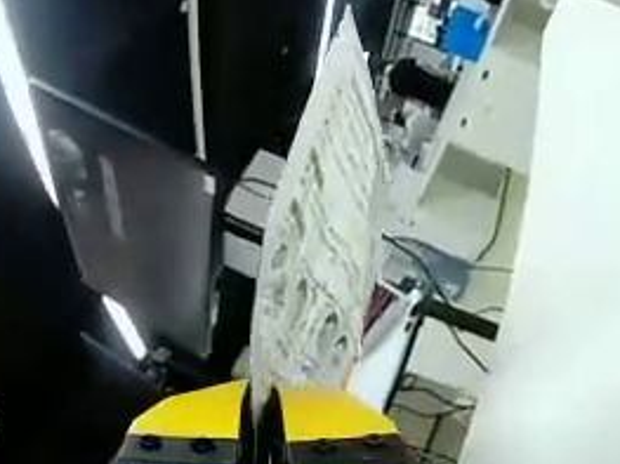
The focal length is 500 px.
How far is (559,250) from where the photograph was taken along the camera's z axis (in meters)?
0.570

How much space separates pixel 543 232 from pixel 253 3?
150.42 inches

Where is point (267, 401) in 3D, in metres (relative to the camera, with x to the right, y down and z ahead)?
(-0.009, 0.038, 0.107)

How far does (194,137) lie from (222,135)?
53.0cm

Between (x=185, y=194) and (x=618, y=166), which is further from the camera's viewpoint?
(x=185, y=194)

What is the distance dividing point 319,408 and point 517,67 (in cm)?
280.6

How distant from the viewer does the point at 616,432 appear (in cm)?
29.1

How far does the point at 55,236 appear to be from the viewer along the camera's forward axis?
2848 mm

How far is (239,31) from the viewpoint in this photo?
388.7 centimetres

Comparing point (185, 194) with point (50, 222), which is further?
point (50, 222)

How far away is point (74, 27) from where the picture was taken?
2258mm

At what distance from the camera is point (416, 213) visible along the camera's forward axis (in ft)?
12.639

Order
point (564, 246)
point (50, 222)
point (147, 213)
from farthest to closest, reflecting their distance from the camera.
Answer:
1. point (50, 222)
2. point (147, 213)
3. point (564, 246)

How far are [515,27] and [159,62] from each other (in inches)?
90.77

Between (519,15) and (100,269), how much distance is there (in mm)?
2696

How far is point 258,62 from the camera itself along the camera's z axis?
4.438 m

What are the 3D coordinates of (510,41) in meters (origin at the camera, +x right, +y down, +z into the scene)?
(1.163, -1.042, 2.523)

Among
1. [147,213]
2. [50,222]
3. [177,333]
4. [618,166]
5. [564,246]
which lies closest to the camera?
[618,166]

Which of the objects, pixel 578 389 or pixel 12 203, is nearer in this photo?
pixel 578 389

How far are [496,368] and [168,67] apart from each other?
3.179 metres

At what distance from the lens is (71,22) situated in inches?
87.91

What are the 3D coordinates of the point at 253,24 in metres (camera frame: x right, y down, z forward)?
(-0.475, -1.793, 4.038)

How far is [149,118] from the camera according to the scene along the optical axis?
340.5 centimetres
